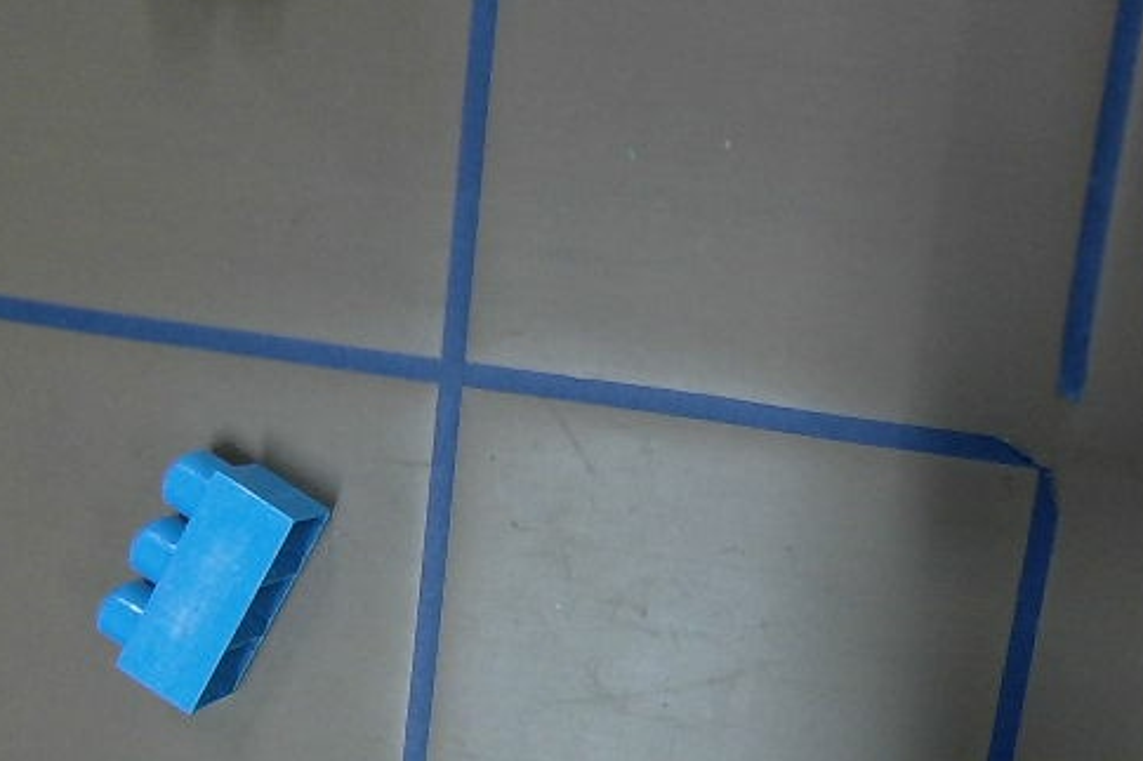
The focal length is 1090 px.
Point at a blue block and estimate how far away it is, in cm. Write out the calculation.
Pixel: (220, 566)
Edge pixels: (146, 684), (262, 468)
Span in pixels = √((262 − 146)² + (684 − 468)²) = 245 px
Real span ≈ 9.9 cm
Distance = focal length × real span ÷ span in pixels = 1090 × 9.9 ÷ 245 = 44.0 cm
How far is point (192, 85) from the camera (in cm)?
43.4
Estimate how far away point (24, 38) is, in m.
0.439
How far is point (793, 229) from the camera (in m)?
0.416
